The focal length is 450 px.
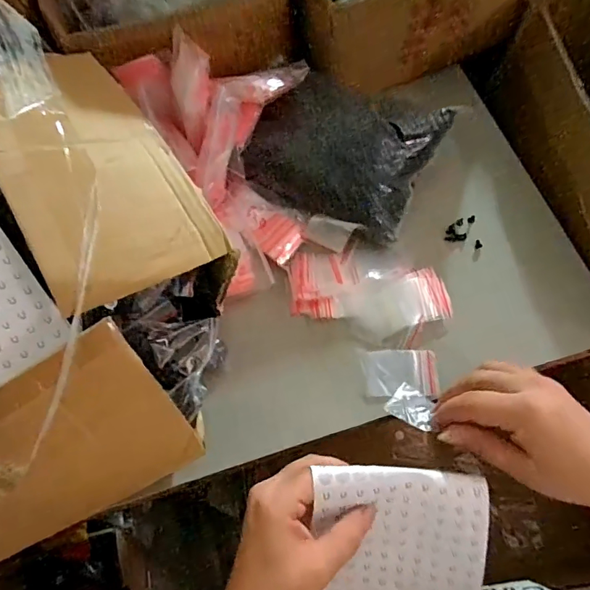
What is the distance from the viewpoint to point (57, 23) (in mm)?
407

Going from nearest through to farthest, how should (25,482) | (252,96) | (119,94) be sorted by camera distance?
(25,482)
(119,94)
(252,96)

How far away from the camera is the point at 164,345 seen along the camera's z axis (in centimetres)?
36.3

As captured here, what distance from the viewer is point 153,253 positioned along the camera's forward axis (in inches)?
12.16

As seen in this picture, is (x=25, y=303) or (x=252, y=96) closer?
(x=25, y=303)

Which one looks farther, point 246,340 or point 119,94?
point 246,340

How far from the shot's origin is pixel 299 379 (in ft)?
1.364

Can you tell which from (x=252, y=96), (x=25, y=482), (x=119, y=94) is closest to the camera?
(x=25, y=482)

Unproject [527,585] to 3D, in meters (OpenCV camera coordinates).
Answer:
(0.188, 0.235, 0.365)

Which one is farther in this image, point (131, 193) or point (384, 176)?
point (384, 176)

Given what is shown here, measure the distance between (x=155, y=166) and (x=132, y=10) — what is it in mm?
208

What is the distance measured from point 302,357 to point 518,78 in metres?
0.409

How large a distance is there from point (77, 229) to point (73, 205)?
19mm

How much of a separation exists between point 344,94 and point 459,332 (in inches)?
9.56

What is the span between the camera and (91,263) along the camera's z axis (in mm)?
289

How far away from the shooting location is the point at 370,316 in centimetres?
41.1

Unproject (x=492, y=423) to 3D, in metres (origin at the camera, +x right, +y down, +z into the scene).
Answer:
(0.137, 0.089, 0.314)

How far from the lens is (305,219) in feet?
1.430

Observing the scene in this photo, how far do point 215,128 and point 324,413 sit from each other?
27.1 centimetres

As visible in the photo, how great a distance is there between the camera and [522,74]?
516mm

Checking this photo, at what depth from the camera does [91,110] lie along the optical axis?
0.336m

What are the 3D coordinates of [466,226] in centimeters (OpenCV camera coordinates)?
(16.9, -6.7, 44.6)

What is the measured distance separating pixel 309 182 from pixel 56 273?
239mm
